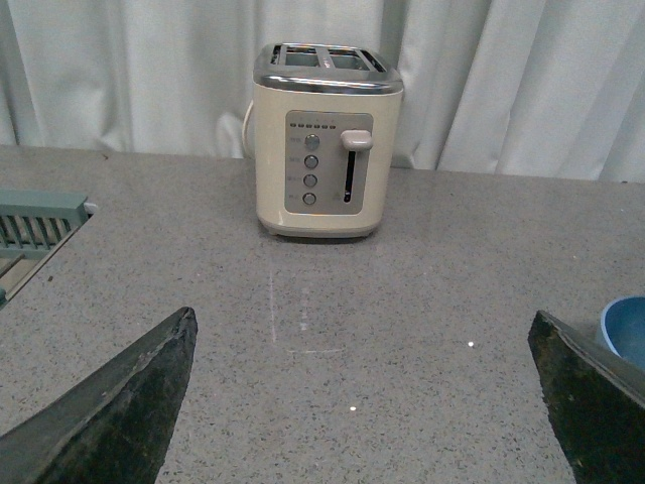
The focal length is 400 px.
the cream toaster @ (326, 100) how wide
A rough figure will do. 0.14 m
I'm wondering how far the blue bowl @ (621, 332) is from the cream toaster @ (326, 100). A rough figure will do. 0.34 m
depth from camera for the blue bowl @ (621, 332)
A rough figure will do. 0.35 m
